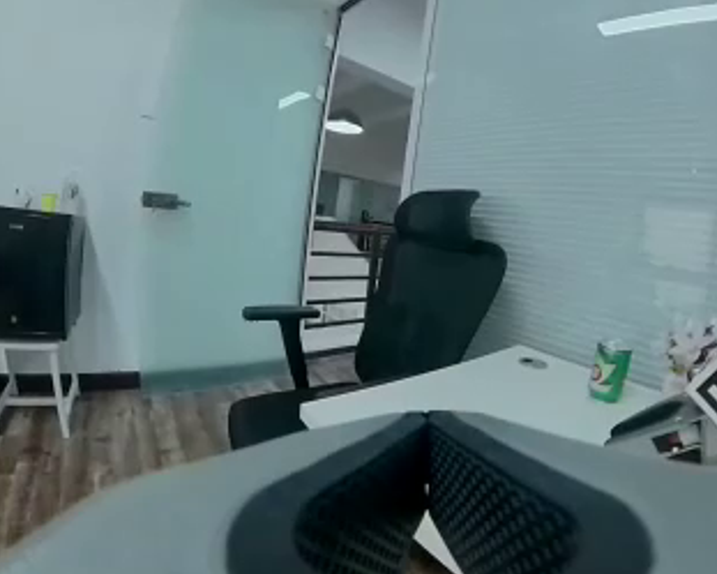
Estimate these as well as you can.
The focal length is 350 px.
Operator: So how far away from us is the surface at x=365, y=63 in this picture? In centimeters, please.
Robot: 177.0 cm.
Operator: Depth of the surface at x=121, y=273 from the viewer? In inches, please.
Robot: 65.0 in.
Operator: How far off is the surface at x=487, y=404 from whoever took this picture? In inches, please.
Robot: 21.7 in.
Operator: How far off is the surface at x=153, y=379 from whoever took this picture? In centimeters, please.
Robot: 182.9 cm.
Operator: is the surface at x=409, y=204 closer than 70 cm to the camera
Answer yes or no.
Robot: No.
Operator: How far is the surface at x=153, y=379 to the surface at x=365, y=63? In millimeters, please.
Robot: 2119 mm.
